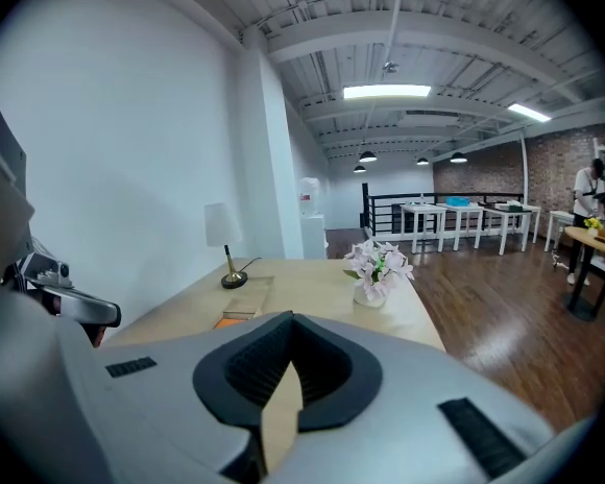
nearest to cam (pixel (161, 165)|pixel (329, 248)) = Pixel (161, 165)
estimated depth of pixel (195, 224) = 0.742 m
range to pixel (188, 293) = 0.629 m
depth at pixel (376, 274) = 0.409 m
